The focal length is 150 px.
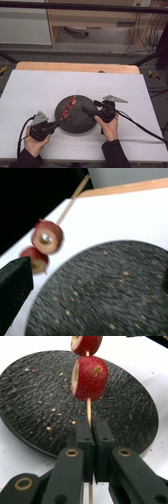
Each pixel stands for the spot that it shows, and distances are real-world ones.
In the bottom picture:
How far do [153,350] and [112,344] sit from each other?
120 millimetres

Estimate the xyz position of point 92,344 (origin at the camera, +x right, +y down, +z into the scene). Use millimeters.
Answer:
(5, -54, 108)

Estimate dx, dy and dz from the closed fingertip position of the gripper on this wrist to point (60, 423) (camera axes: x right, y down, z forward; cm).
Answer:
(-2.8, -0.4, 5.7)

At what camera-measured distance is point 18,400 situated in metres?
0.17

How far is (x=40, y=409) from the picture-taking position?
175mm

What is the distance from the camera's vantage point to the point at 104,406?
21.1 centimetres

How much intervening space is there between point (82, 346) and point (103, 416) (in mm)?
104

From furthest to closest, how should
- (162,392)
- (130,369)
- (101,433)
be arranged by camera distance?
(130,369)
(162,392)
(101,433)

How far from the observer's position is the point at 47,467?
14.6 cm

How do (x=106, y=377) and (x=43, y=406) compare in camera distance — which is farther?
(x=43, y=406)

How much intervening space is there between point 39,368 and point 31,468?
0.15 metres

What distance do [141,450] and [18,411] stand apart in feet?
0.44

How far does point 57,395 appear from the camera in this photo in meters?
0.20

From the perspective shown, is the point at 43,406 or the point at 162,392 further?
the point at 162,392

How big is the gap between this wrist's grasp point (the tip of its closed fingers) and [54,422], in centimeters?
6.5

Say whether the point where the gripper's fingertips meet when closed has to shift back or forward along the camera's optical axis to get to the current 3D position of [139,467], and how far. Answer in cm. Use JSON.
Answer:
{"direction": "back", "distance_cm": 5.2}

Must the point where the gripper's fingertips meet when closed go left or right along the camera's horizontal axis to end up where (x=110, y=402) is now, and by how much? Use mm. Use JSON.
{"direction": "right", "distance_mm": 35}

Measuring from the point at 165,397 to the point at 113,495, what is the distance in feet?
0.85

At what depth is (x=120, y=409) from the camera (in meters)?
0.21

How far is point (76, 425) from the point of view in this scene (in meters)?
0.09

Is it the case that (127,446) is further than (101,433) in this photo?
Yes

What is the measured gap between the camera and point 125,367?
12.73 inches

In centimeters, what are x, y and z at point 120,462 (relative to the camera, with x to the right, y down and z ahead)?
(1.5, 1.8, 6.6)

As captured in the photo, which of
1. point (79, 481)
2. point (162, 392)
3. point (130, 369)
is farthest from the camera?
point (130, 369)

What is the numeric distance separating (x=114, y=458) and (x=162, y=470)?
13.7 centimetres

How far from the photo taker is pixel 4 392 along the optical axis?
0.17 meters

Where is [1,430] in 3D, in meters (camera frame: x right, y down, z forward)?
(-0.090, 0.012, 0.158)
